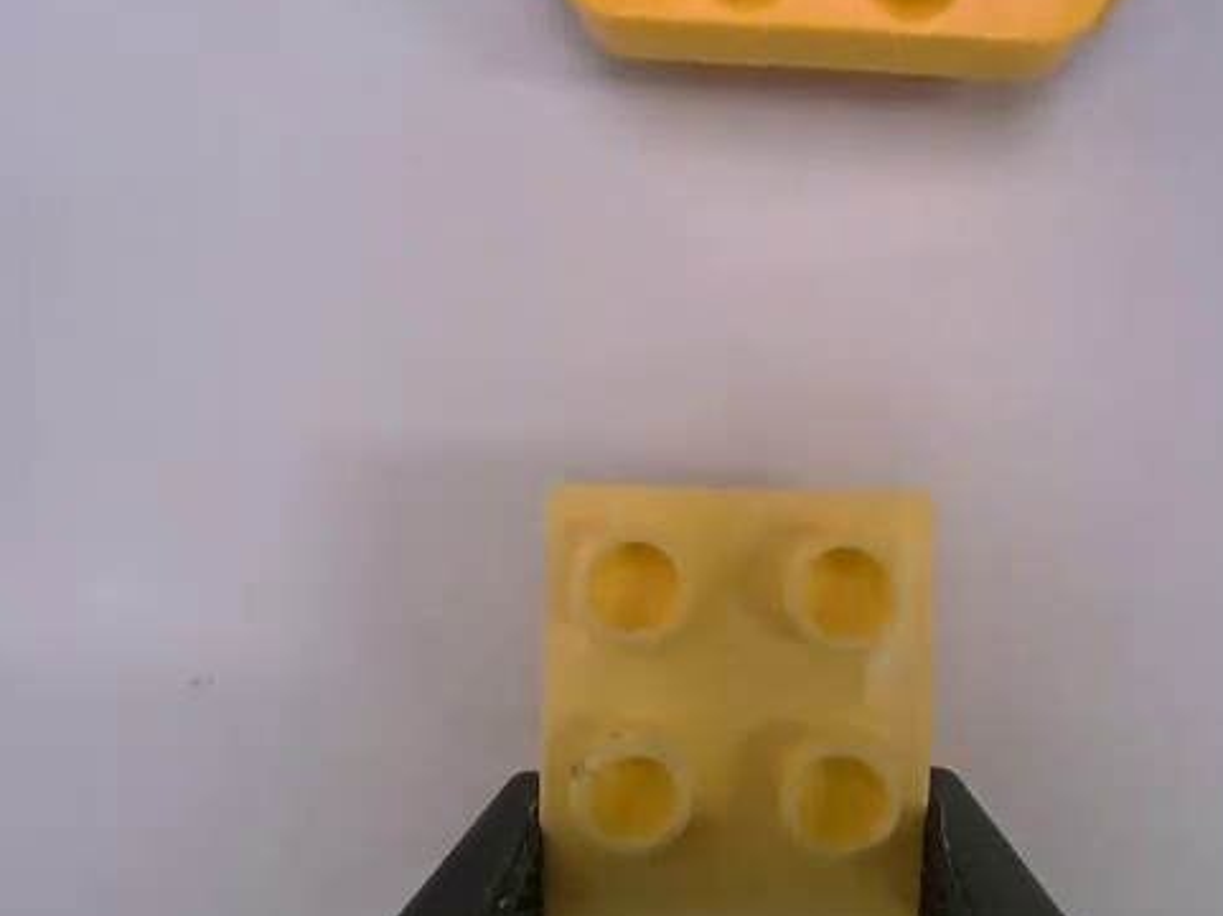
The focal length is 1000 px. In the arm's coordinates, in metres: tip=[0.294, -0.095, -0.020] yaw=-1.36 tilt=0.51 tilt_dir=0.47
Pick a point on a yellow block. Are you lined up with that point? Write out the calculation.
Yellow block: at (738, 731)
Where the gripper would land: (713, 830)
Error right in the picture ≈ 0.004 m
Error up in the picture ≈ 0.013 m
Picture right, in the arm's axes = (cos(yaw), sin(yaw)) = (cos(-1.36), sin(-1.36)) = (0.209, -0.978)
Picture up, in the arm's axes = (-sin(yaw), cos(yaw)) = (0.978, 0.209)
Move = error right * picture right + error up * picture up = 0.004 * (0.209, -0.978) + 0.013 * (0.978, 0.209) = (0.014, -0.001) m
Goal = tip + move = (0.294, -0.095) + (0.014, -0.001) = (0.308, -0.096) m
Distance to move = sqrt(0.014^2 + (-0.001)^2) = 0.014 m
Lined up (within 0.02 m)? 0.014 < 0.02, so yes
